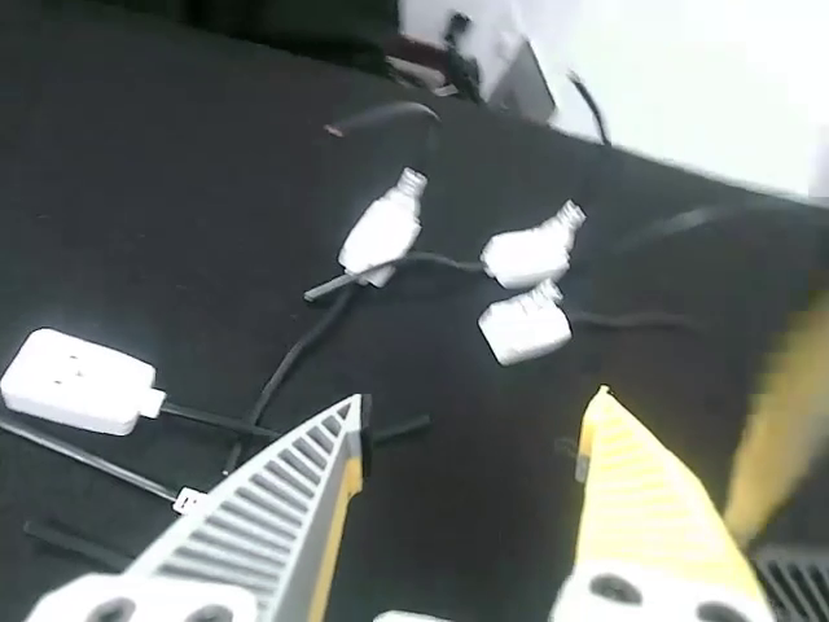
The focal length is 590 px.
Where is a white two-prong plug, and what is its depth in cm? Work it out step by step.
Pixel: (70, 381)
Endpoints: (70, 425), (97, 345)
Span in the image = sqrt((97 - 70)^2 + (425 - 345)^2) = 84 px
True span ≈ 3.3 cm
Distance = focal length * true span / span in the image = 590 * 3.3 / 84 = 23.2 cm
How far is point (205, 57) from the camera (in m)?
0.40
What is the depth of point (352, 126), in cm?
41.7
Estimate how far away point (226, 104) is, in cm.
37.9
